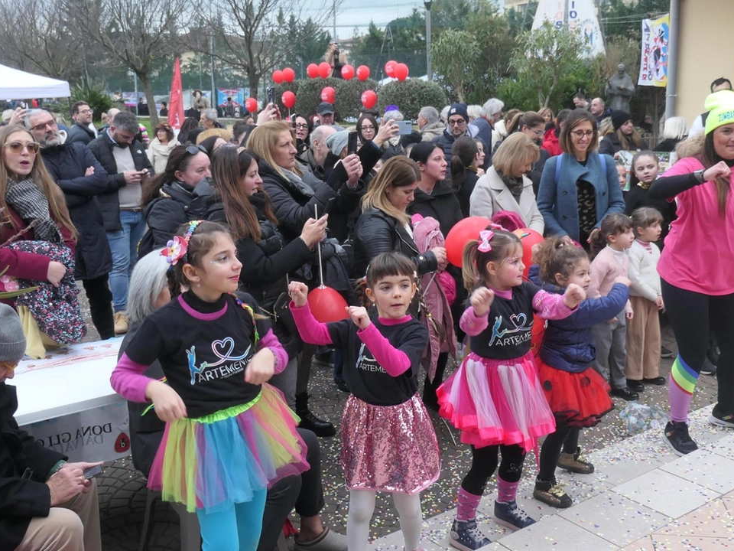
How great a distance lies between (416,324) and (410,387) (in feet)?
0.93

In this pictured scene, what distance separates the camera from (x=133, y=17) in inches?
916

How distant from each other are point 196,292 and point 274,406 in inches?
22.3

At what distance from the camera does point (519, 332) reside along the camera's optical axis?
358 cm

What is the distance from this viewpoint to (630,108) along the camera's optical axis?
59.9ft

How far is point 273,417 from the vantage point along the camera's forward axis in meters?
3.11

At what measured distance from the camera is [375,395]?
132 inches

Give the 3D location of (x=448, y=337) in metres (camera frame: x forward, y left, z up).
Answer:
(4.93, -0.53, -0.40)

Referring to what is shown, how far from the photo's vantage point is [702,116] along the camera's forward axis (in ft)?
25.5

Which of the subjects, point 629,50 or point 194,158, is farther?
point 629,50

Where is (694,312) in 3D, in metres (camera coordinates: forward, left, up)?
(4.36, -1.91, -0.22)

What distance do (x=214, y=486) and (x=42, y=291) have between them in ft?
6.33

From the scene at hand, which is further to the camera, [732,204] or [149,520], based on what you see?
[732,204]

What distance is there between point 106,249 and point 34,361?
234 centimetres

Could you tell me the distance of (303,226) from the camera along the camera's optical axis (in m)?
4.54

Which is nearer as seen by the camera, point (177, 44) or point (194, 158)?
point (194, 158)

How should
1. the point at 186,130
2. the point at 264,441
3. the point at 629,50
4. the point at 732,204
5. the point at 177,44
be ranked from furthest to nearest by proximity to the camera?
the point at 177,44 > the point at 629,50 > the point at 186,130 > the point at 732,204 > the point at 264,441

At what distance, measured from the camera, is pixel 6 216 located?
428 centimetres

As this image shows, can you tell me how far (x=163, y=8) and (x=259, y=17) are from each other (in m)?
3.87

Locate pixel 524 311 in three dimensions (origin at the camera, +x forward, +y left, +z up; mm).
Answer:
(3578, -744, -172)

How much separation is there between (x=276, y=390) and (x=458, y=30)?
27.2m

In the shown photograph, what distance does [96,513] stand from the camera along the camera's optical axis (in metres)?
3.28

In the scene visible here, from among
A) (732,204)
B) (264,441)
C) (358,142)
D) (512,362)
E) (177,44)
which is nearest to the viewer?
(264,441)
